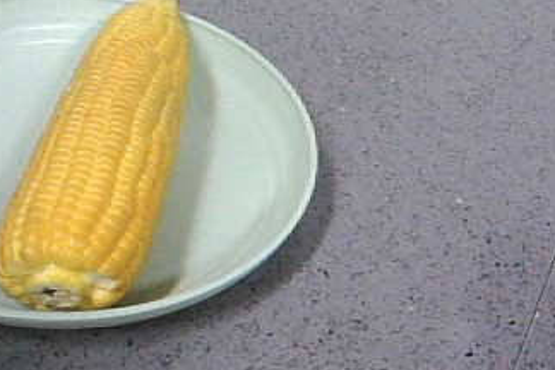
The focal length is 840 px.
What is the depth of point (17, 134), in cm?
36.9
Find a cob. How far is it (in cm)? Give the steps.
Position in the image: (74, 235)
Endpoints: (48, 125), (165, 181)
Size in pixels = sqrt((165 - 48)^2 + (181 - 125)^2) = 130 px
Physical size: about 4.8 cm
Distance = focal length * physical size / size in pixels = 840 * 4.8 / 130 = 31.0 cm
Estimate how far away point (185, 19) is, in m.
0.42
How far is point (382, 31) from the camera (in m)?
0.50
